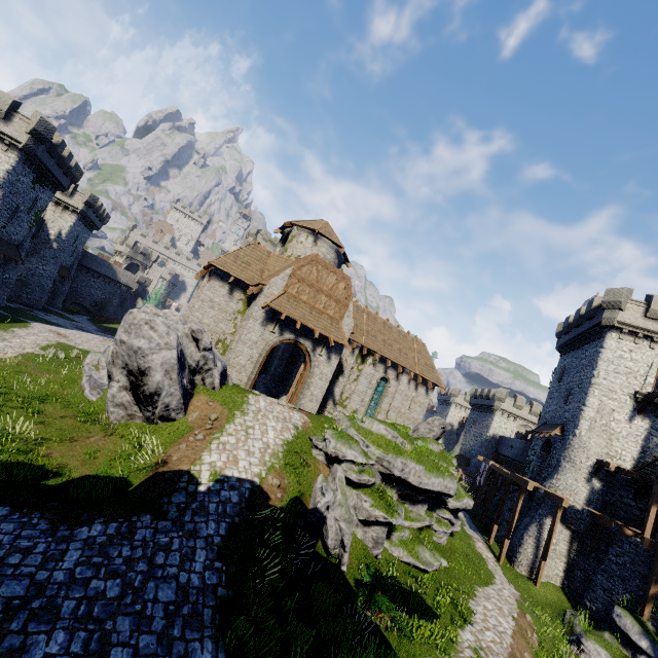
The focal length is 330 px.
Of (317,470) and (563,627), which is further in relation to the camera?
(563,627)

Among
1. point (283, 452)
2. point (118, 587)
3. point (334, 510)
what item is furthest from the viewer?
point (283, 452)

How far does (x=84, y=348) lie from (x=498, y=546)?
40.0 metres

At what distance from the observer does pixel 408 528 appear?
56.4ft

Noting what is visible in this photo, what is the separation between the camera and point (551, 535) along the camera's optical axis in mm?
22016

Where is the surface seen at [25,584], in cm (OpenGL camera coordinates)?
(-587, -494, -636)

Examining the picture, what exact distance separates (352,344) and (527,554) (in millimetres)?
19079

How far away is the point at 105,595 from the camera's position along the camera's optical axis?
6.77 meters

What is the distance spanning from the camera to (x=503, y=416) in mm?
51156

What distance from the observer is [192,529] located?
29.9 feet

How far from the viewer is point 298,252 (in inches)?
945

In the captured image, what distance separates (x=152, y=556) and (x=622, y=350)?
33.0m

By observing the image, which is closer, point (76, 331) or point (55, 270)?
point (76, 331)

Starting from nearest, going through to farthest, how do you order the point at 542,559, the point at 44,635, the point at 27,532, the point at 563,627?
the point at 44,635, the point at 27,532, the point at 563,627, the point at 542,559

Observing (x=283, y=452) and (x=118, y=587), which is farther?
(x=283, y=452)

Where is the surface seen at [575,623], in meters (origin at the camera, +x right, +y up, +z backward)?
(13.79, -16.49, -18.42)

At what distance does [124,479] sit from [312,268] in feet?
46.7

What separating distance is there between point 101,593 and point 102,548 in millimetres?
1195

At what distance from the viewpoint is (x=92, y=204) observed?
45656 millimetres

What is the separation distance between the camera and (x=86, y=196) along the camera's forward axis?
148ft

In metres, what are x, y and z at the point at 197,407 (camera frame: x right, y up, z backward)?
(-6.22, -3.73, -15.62)

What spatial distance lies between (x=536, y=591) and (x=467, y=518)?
11.4m

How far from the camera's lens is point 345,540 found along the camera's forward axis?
12242 mm
